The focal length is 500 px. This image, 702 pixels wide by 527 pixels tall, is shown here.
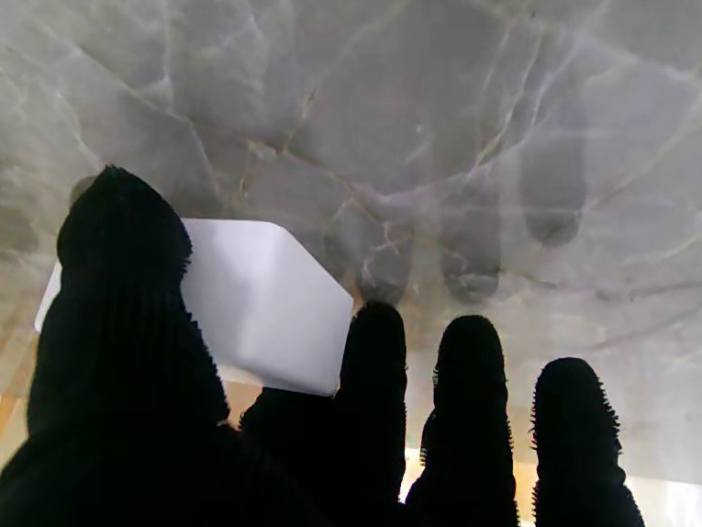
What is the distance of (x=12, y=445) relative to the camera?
39.5 cm

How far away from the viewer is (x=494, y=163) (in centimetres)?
10.3

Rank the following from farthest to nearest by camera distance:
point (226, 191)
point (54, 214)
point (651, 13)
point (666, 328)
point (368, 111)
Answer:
point (666, 328), point (54, 214), point (226, 191), point (368, 111), point (651, 13)

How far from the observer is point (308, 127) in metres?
0.10

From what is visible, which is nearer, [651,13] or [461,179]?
[651,13]

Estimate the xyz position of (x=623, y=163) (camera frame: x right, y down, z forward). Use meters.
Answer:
(0.053, -0.019, 0.099)

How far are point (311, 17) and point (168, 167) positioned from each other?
0.05 m

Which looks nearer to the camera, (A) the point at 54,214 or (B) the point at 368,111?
(B) the point at 368,111

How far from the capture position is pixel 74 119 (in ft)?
0.35

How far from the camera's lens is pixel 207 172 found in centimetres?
11.5

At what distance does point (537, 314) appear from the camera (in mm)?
162

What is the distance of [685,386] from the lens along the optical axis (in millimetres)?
208

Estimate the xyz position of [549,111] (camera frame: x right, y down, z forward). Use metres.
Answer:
(0.035, -0.027, 0.090)

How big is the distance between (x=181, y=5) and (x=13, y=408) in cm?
45.5

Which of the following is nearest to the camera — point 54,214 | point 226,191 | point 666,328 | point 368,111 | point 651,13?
point 651,13

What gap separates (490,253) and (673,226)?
0.04 meters

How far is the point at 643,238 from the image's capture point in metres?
0.12

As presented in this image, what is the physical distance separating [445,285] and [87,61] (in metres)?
0.10

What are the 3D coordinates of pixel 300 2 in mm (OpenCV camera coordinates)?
(-8, -39, 77)

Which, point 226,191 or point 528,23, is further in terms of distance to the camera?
point 226,191

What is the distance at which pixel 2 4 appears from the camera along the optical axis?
8.3 cm

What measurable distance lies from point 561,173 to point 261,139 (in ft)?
0.20

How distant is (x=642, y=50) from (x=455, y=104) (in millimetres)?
29
